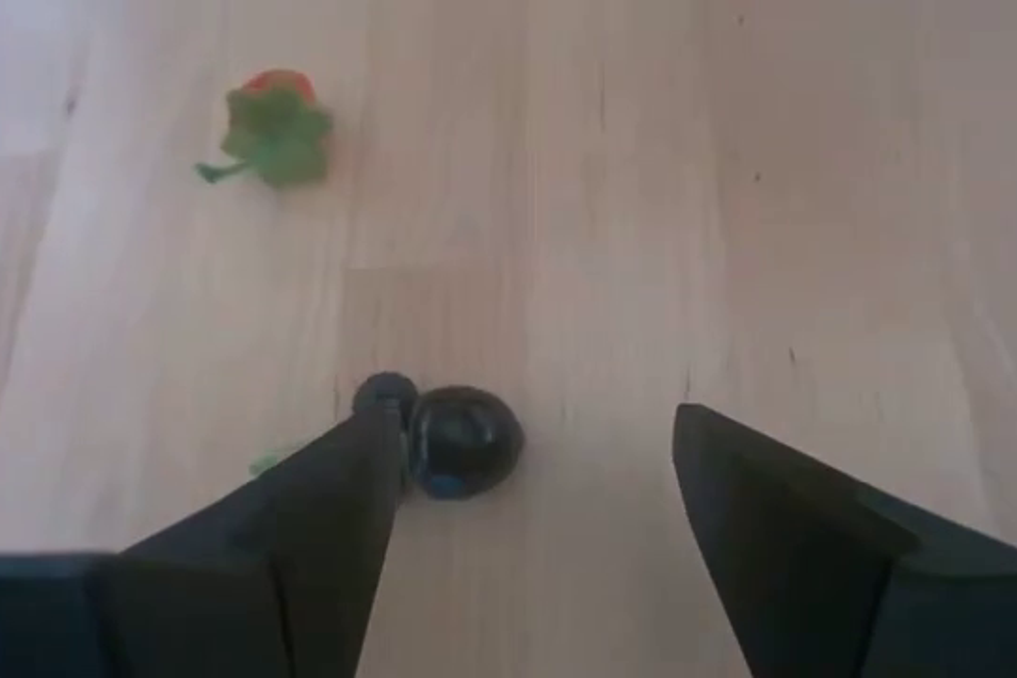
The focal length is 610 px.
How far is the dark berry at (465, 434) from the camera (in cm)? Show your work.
Real span ≈ 2.3 cm
Edge pixels: (465, 387), (465, 498)
Apparent span = 498 - 387 = 111 px
Depth = focal length * real span / apparent span = 610 * 2.3 / 111 = 12.6 cm
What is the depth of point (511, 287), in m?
0.15
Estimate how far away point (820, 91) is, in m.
0.15
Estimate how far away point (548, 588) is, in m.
0.12
